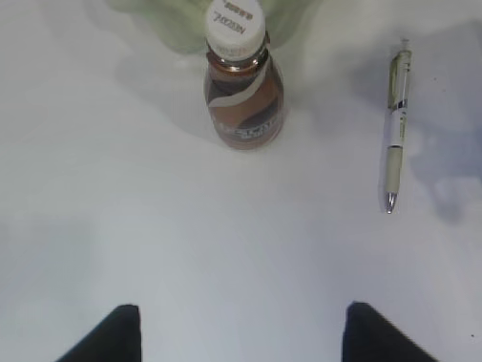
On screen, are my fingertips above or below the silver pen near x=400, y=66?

Below.

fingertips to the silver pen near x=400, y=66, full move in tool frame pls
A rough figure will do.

Right by 14 centimeters, up by 5 centimeters and forward by 31 centimeters.

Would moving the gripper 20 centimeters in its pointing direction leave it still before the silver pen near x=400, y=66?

Yes.

